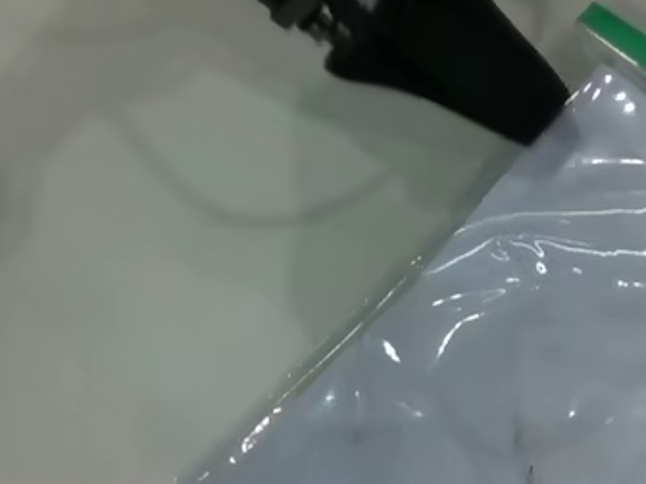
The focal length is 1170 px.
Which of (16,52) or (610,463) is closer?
(610,463)

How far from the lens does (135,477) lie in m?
0.39

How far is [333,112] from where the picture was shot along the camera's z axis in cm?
43.0

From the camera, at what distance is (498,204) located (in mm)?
391

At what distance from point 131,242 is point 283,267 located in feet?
0.21

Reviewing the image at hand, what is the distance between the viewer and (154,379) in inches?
16.07

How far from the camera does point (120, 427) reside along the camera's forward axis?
0.40 metres

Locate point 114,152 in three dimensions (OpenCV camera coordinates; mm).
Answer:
(-81, -35, 455)

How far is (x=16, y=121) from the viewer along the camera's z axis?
0.48 metres

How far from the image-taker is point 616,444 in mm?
347

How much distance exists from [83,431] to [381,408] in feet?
0.36

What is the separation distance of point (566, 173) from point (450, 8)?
74mm

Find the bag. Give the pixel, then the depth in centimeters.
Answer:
(645, 435), 34.6 centimeters

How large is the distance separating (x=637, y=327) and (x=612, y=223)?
1.41 inches

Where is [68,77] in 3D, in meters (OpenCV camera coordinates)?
(-0.103, -0.066, 0.477)

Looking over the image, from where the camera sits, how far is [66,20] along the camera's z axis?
19.25 inches
